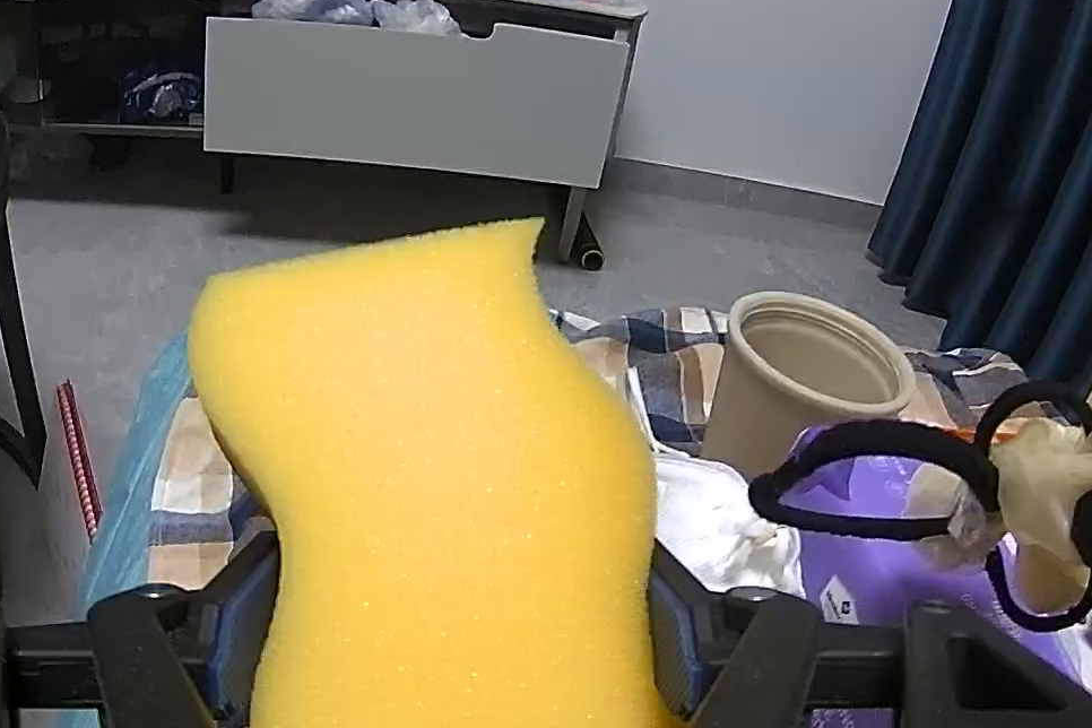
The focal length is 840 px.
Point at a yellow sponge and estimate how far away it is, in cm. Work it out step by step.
Location: (438, 494)
Endpoints: (280, 548), (655, 486)
Span in the image = √((655 - 280)² + (548 - 486)²) = 380 px
Real span ≈ 5.8 cm
Depth = focal length × real span / span in the image = 840 × 5.8 / 380 = 12.8 cm
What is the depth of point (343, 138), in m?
1.235
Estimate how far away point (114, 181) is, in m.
1.533
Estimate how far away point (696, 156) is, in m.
1.806
